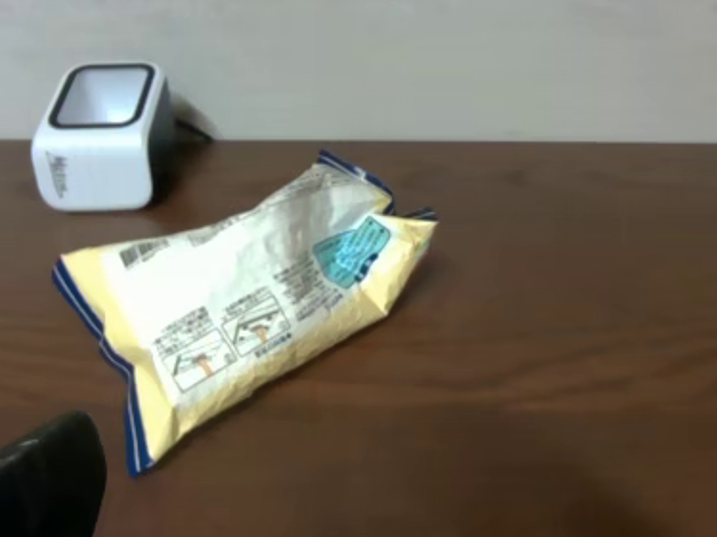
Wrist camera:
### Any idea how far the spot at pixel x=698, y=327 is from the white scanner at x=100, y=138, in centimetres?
43 cm

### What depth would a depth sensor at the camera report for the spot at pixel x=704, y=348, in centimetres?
34 cm

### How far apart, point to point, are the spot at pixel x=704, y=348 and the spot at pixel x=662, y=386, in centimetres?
5 cm

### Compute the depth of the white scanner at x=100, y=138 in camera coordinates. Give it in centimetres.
48 cm

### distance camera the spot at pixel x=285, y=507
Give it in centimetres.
28 cm

